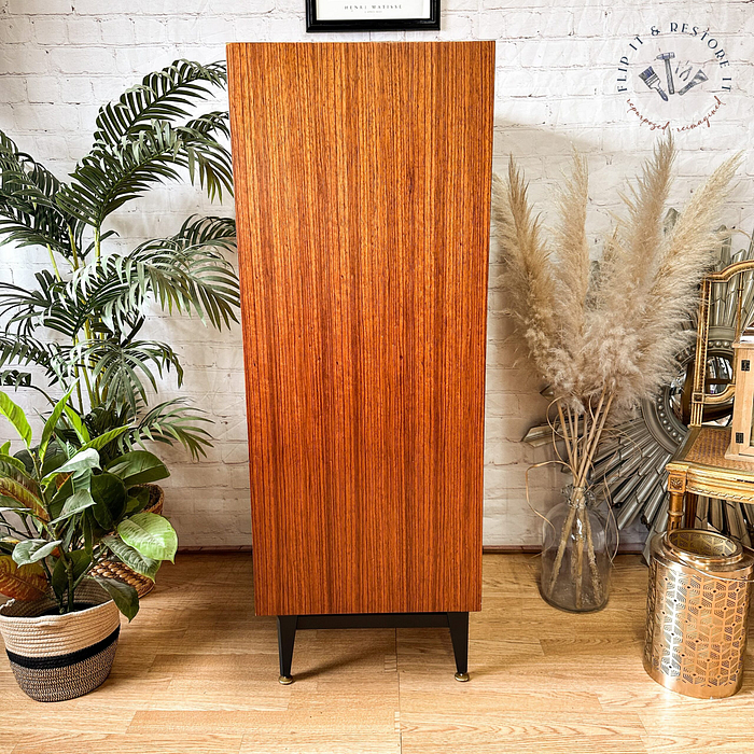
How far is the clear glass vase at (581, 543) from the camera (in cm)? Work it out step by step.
Edge pixels: (584, 490), (565, 610)
Real size ≈ 36.5 cm
Size in pixels = √((584 - 565)² + (610 - 490)²) = 121 px
Focal length ≈ 650 px
Distance from the camera = focal length × real size / size in pixels = 650 × 36.5 / 121 = 196.1 cm
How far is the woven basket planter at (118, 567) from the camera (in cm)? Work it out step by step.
Edge pixels: (158, 485), (98, 576)
Real size ≈ 33.4 cm
Size in pixels = √((158 - 98)² + (576 - 485)²) = 109 px
Distance from the camera = focal length × real size / size in pixels = 650 × 33.4 / 109 = 199.2 cm
